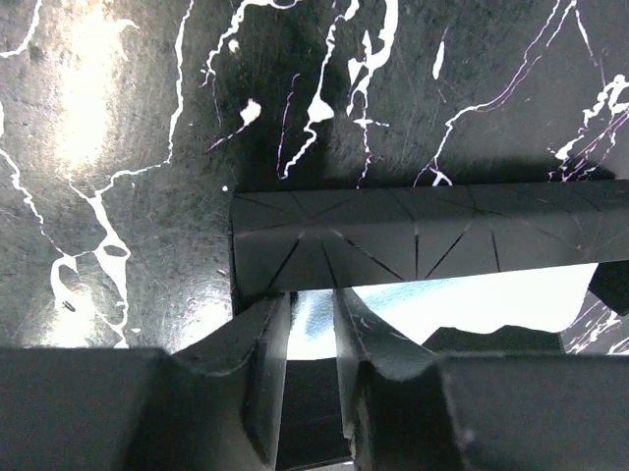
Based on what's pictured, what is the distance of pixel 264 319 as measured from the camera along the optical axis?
0.101 metres

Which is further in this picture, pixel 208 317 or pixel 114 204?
pixel 208 317

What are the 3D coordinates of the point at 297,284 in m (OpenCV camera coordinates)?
(-0.006, 0.013, 0.114)

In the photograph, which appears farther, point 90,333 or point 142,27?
point 90,333

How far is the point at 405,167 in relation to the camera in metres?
0.134

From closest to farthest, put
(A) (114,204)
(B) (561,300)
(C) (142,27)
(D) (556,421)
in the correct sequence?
(D) (556,421)
(C) (142,27)
(A) (114,204)
(B) (561,300)

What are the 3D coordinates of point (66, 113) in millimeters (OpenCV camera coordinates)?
(-68, -34, 104)

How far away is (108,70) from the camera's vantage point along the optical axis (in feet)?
0.328

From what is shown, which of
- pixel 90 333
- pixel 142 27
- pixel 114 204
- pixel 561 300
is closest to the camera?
pixel 142 27

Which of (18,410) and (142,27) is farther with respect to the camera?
(142,27)

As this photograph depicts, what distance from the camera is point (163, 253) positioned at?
0.437 feet

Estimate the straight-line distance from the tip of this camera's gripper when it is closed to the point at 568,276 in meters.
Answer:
0.113

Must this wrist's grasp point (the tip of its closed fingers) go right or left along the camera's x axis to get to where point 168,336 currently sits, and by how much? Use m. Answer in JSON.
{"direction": "left", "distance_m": 0.058}

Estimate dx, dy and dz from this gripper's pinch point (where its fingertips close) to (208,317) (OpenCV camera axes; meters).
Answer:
(-0.041, 0.012, 0.004)

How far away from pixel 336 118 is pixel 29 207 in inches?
3.84

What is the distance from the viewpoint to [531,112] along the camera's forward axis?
13.3 centimetres

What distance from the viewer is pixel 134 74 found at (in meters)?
0.102

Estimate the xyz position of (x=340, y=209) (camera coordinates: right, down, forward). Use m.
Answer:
(0.008, -0.009, 0.118)

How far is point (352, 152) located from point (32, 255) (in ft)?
0.361

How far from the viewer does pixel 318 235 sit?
4.34 inches

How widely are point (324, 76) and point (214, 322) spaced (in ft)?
0.336

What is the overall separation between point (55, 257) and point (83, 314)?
0.026 meters

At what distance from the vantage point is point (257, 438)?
0.067m

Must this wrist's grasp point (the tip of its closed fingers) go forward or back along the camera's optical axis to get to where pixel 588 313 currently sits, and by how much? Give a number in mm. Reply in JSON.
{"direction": "forward", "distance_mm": 58}

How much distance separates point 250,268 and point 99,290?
65 millimetres

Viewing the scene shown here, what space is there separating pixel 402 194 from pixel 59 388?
0.113 meters

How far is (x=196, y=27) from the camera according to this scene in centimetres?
9.9
